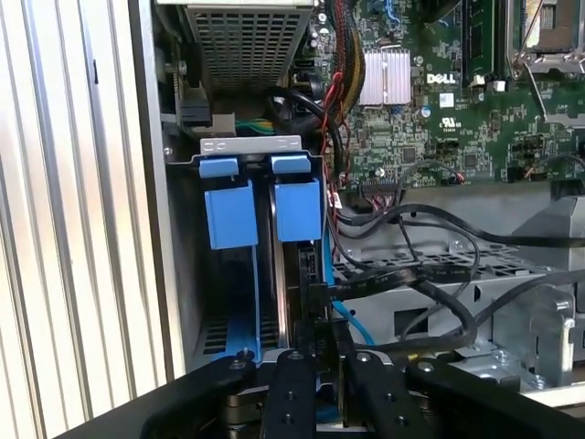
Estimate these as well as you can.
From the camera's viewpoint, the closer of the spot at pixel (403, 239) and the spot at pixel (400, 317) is the spot at pixel (400, 317).
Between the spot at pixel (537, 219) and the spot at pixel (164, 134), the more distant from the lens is the spot at pixel (537, 219).
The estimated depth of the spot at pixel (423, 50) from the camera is 30.2 cm.
